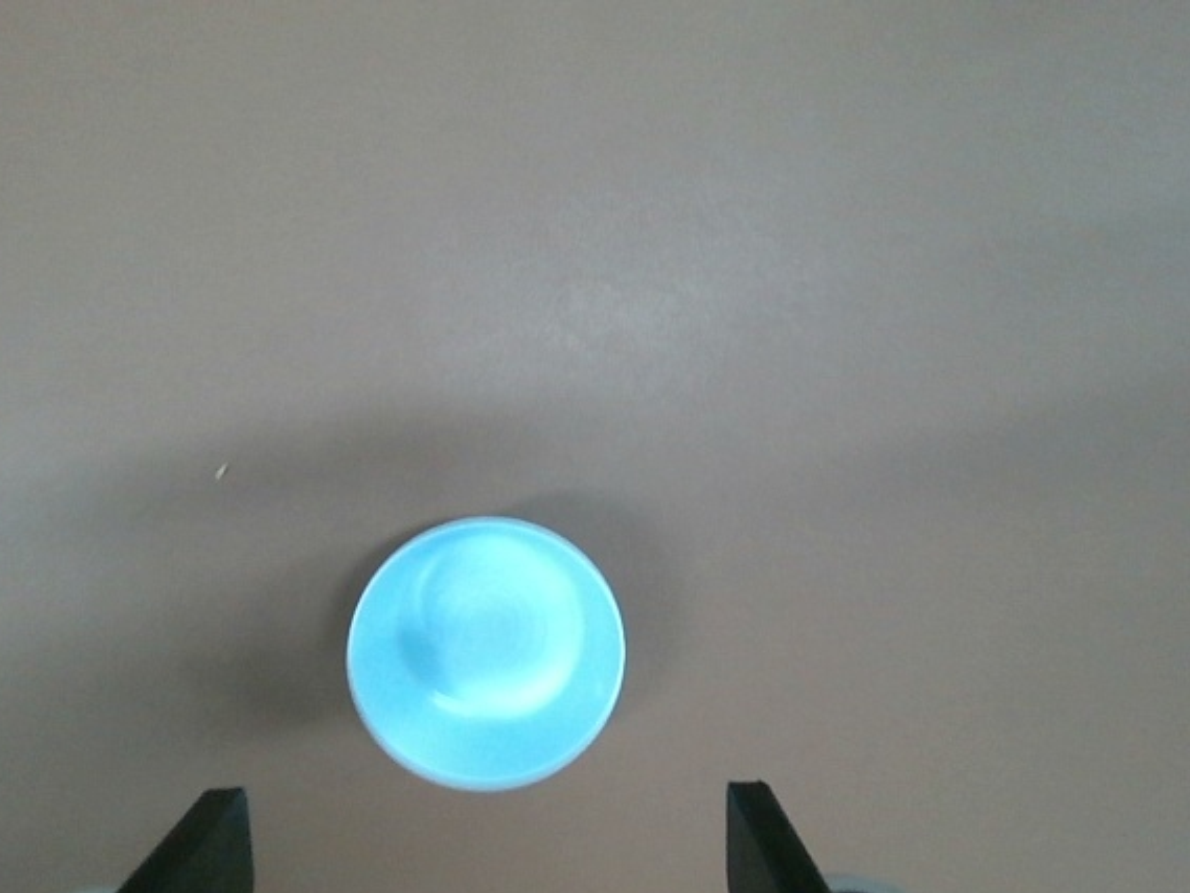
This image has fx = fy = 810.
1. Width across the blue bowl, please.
Probably around 12.5 cm.
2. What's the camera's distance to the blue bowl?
Maybe 39.0 cm.
